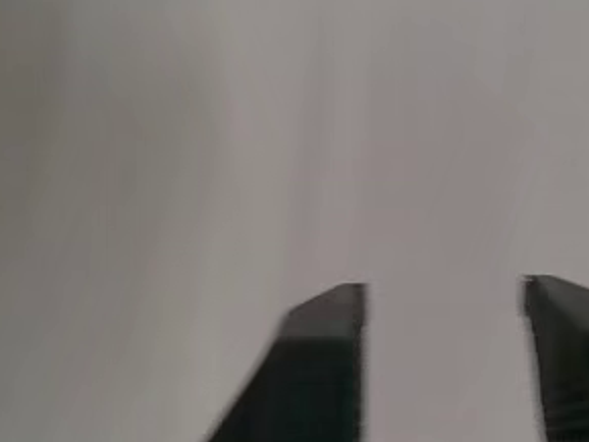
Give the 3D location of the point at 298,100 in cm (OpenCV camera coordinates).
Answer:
(0.1, -3.4, 23.0)

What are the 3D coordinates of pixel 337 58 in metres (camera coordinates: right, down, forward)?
(0.013, -0.048, 0.239)

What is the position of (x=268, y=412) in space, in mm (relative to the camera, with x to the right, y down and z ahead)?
(-2, 17, 71)

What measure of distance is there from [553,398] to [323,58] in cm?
17.0

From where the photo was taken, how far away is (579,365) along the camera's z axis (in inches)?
2.89

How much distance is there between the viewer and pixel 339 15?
0.246 metres

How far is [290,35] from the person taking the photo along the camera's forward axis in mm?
238

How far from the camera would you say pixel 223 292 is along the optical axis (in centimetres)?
19.7

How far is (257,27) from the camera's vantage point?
23.6 centimetres

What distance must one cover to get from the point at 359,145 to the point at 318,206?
0.082 ft

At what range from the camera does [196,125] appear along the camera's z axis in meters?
0.217

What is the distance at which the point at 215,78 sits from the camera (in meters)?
0.224

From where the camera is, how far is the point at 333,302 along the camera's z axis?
0.300 ft

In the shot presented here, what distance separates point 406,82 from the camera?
0.795ft

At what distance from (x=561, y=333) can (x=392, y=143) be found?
155mm
